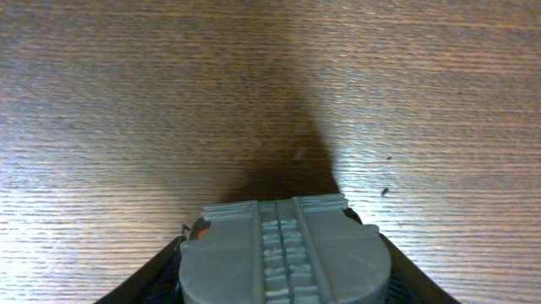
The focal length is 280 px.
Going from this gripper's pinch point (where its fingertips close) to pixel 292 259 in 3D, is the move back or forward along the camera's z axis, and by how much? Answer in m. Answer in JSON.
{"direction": "back", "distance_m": 0.019}

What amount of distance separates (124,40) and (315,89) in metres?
0.067

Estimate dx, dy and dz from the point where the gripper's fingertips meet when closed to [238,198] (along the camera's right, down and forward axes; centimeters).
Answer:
(-1.2, -1.5, 1.7)

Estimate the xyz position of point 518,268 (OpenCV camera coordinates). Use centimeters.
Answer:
(12.3, 5.8, 13.3)

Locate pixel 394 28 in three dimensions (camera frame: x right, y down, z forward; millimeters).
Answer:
(43, -42, 93)

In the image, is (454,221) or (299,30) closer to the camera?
(299,30)

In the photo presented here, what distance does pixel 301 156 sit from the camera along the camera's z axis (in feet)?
0.352

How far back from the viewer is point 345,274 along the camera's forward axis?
69 mm

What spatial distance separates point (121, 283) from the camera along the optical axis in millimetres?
63

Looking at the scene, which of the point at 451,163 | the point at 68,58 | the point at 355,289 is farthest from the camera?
the point at 451,163

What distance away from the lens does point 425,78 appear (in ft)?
0.327

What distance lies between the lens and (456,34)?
9.5 centimetres

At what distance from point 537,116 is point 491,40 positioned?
38 mm

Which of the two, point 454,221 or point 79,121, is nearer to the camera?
point 79,121

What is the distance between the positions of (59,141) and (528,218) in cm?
20.0

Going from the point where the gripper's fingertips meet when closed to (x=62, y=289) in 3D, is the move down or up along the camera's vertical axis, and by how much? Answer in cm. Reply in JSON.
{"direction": "down", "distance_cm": 2.8}

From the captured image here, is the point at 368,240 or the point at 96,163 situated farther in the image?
the point at 96,163

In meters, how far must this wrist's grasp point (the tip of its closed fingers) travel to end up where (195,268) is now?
0.029

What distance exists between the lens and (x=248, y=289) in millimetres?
66

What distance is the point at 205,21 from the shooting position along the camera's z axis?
9.0cm

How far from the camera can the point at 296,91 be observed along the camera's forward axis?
0.099m

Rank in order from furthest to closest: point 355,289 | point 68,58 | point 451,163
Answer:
point 451,163
point 68,58
point 355,289

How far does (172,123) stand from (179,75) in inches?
0.70

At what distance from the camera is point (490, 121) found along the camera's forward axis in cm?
10.7

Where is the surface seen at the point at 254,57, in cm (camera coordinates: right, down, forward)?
(-0.5, -3.2, 9.4)

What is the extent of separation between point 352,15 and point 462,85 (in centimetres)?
5.0

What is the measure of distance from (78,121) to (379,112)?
0.363ft
